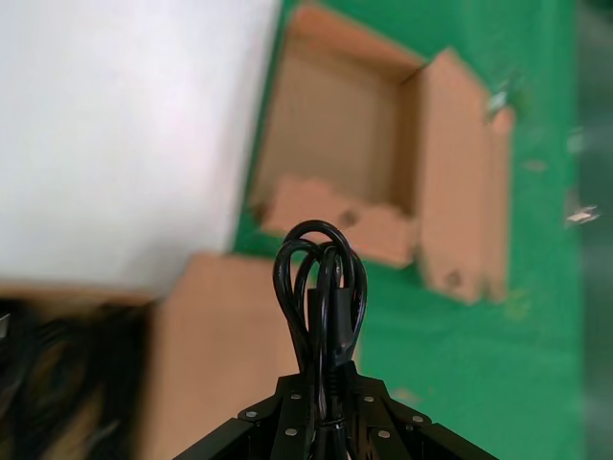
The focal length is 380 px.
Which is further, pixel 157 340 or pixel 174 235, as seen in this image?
pixel 174 235

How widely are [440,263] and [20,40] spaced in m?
0.470

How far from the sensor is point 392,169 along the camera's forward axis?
1.603 ft

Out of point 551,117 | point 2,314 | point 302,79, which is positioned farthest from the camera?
point 551,117

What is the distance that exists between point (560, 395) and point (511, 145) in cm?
39.5

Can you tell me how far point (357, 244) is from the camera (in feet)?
1.273

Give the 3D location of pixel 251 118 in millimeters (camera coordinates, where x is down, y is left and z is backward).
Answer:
(-123, 61, -404)

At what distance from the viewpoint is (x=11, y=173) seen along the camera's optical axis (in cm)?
30.0

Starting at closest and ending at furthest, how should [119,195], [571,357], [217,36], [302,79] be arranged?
[119,195]
[217,36]
[302,79]
[571,357]

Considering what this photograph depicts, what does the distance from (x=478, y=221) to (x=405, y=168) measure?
15.5 centimetres

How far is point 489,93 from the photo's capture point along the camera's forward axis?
60.4 centimetres

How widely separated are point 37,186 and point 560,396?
2.345 feet

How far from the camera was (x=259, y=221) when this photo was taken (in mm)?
357

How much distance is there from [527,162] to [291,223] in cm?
47.5

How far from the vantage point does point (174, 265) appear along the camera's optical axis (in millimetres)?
345

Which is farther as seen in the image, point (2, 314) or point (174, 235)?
point (174, 235)

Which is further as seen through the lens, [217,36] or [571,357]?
[571,357]

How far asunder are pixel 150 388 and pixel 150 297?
0.069 m

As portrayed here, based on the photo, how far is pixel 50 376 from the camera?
11.05 inches

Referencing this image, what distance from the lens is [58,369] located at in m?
0.284

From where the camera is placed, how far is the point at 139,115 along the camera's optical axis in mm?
352

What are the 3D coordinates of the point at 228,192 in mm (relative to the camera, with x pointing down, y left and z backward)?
(-41, 81, -380)

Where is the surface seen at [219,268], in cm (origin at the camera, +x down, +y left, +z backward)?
(3.2, 7.8, -33.0)
